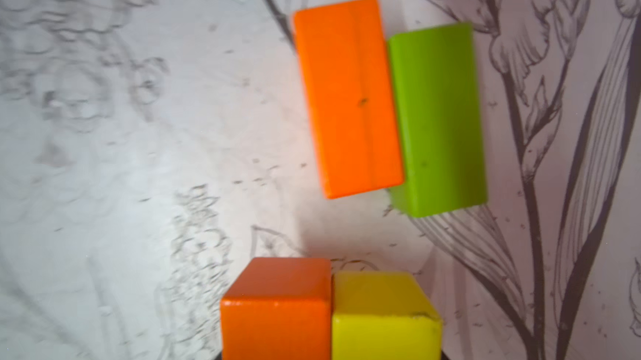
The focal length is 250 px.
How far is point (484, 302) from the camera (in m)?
0.13
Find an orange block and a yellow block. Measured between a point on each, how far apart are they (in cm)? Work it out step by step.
Orange block: pixel (339, 40), depth ≈ 8.3 cm
Yellow block: pixel (386, 324), depth ≈ 6.6 cm
Offset across the image ≈ 8.1 cm
Depth offset = 8.3 − 6.6 = 1.7 cm
Total distance = √(offset across the image² + depth offset²) = √(8.1² + 1.7²) = 8.3 cm
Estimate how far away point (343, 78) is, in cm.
8.4
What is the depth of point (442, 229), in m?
0.12
